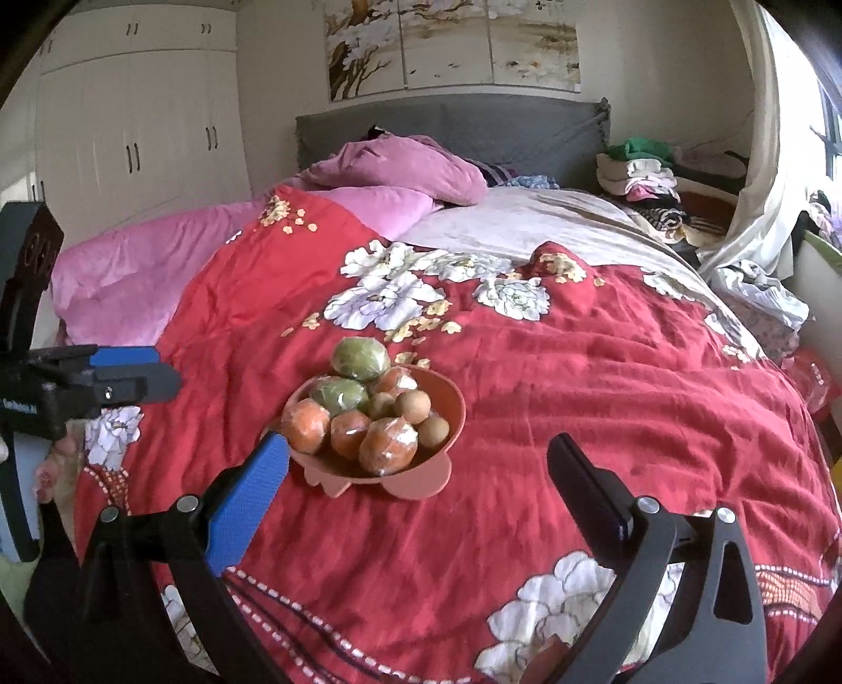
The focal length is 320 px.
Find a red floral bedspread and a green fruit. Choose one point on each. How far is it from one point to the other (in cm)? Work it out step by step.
Red floral bedspread: pixel (361, 585), depth ≈ 15.2 cm
Green fruit: pixel (361, 359), depth ≈ 27.6 cm
Difference in the image plane ≈ 13.2 cm
Depth difference = 27.6 - 15.2 = 12.4 cm
Total distance = √(difference in the image plane² + depth difference²) = √(13.2² + 12.4²) = 18.1 cm
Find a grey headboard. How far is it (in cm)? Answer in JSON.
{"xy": [530, 134], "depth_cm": 155.3}
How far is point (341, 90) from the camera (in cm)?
178.7
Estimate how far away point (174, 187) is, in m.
1.665
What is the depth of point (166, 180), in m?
1.573
